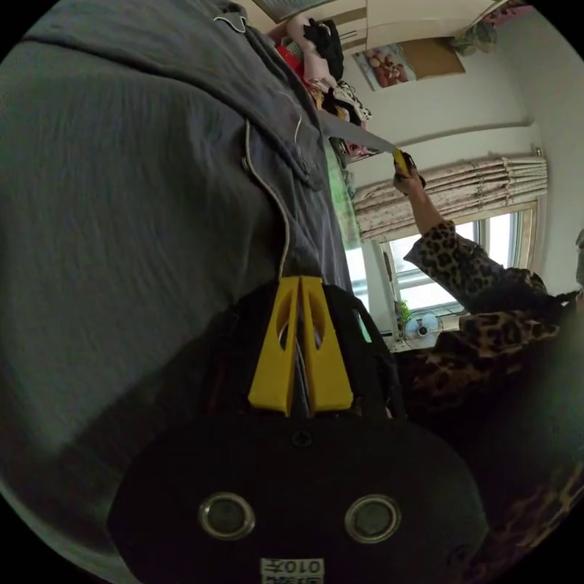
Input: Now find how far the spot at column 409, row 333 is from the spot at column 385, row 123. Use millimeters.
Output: 2636 millimeters
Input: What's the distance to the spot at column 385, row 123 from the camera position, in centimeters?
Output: 158.1 centimeters
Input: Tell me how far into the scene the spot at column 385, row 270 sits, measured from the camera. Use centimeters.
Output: 260.5 centimeters
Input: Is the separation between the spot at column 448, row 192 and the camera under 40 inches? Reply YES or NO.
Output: NO
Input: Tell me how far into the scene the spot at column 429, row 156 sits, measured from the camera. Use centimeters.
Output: 155.4 centimeters
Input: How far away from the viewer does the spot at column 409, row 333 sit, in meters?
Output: 2.572 meters
